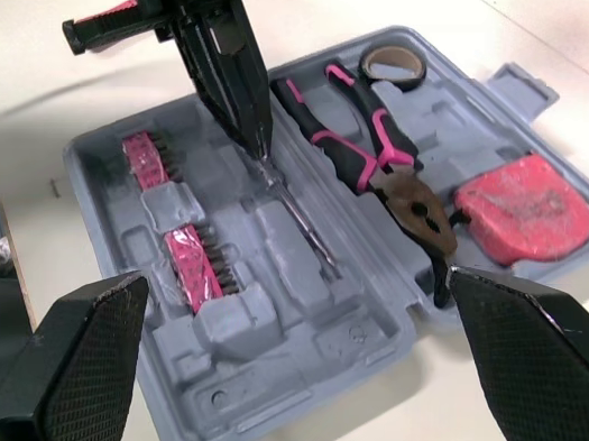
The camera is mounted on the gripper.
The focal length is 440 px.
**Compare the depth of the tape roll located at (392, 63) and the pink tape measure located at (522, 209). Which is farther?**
tape roll

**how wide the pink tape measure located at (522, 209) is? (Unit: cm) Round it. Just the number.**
6

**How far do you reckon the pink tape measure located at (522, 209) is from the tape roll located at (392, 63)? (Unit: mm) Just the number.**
138

